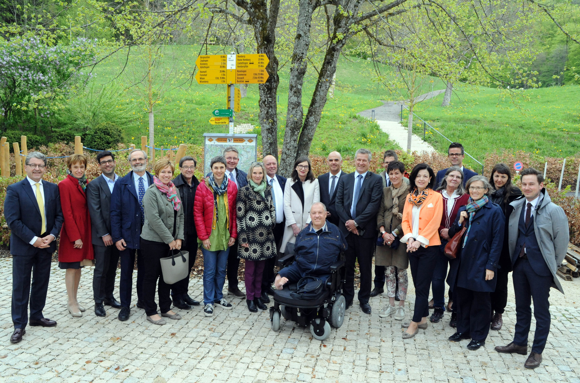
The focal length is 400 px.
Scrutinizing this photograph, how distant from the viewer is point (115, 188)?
16.7 ft

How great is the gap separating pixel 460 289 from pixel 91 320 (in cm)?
465

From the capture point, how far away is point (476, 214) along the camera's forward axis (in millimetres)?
4527

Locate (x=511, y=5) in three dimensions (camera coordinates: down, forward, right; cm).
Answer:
(-682, 1466, 814)

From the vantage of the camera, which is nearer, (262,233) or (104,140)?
(262,233)

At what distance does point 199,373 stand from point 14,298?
2463 mm

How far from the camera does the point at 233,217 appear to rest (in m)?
5.49

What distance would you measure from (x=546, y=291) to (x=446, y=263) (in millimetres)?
1133

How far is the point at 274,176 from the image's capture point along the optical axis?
19.4 ft

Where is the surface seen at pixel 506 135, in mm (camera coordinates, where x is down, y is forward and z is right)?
(-2937, 20969, 11388)

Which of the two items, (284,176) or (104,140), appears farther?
(104,140)

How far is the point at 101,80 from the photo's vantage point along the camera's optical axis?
90.3ft

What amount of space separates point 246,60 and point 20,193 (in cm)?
385

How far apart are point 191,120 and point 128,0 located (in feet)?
47.0

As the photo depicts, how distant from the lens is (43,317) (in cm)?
500

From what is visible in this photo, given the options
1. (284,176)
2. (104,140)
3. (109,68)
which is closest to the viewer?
(284,176)

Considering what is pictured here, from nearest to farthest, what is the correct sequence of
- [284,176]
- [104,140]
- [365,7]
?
[284,176]
[365,7]
[104,140]

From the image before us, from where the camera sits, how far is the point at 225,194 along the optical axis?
17.7 ft

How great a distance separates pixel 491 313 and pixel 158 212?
4.16 meters

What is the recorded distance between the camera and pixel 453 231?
4805 mm

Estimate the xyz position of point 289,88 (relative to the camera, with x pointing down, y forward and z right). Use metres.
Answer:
(-1.91, 7.37, -0.01)

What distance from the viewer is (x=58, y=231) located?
4.89m

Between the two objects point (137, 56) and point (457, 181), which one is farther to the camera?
point (137, 56)
